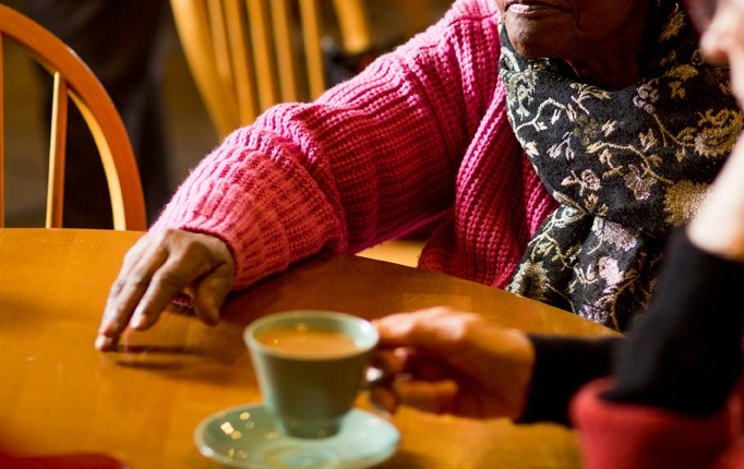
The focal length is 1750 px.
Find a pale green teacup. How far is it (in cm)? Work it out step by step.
Pixel: (310, 367)
Edges: (306, 437), (313, 311)
Span in the image = √((313 - 306)² + (437 - 311)²) = 126 px
Actual span ≈ 8.4 cm
Depth = focal length × actual span / span in the image = 1750 × 8.4 / 126 = 116.7 cm
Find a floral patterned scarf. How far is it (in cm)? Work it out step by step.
Pixel: (616, 170)
Edges: (568, 308), (673, 13)
Span in the image = √((673 - 568)² + (308 - 13)²) = 313 px
Actual span ≈ 31.5 cm
Depth = focal length × actual span / span in the image = 1750 × 31.5 / 313 = 176.1 cm
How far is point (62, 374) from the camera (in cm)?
136.2
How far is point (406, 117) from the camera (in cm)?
187.2
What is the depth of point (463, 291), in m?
1.565
